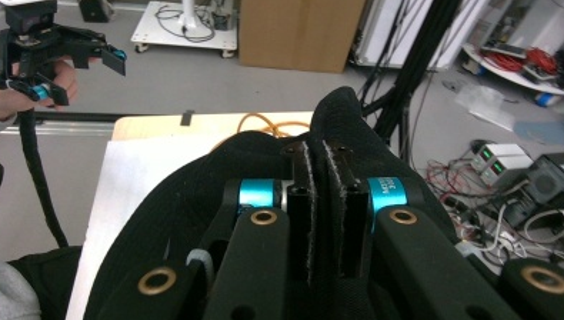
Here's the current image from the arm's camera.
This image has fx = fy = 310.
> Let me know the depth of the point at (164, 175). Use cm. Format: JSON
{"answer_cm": 58.1}
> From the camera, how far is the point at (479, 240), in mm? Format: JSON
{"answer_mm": 1392}
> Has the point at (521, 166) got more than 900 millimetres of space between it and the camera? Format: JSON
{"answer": true}
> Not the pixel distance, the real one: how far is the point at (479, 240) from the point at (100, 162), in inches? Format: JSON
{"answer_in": 67.9}
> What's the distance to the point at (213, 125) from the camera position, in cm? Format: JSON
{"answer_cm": 71.5}
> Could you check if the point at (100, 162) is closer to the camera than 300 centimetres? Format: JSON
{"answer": true}
